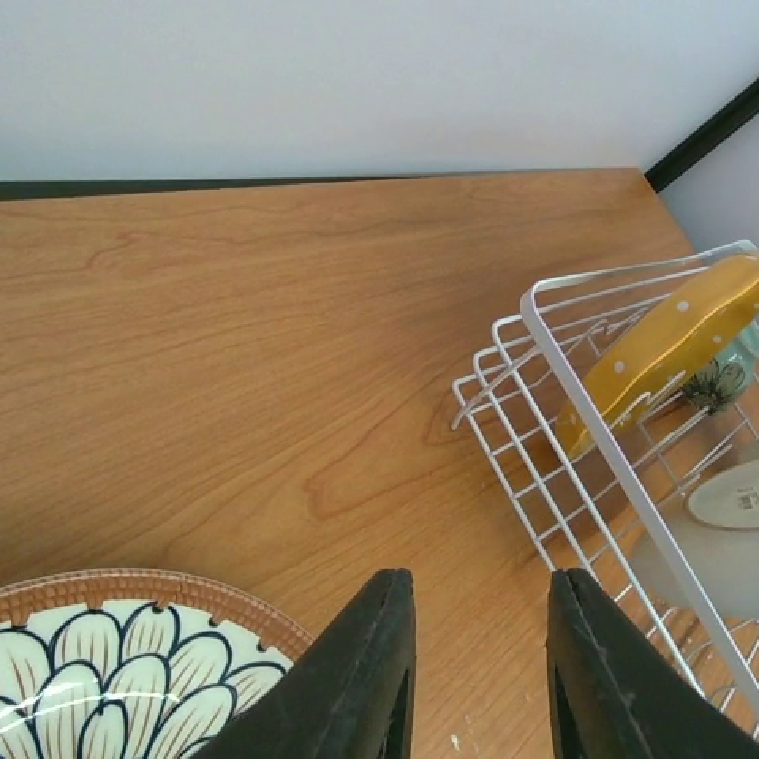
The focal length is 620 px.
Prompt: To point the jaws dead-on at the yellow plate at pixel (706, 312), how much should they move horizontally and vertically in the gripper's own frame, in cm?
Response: Move 12.2 cm to the right and 3.3 cm down.

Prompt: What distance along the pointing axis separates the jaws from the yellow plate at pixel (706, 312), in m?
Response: 0.245 m from the fingertips.

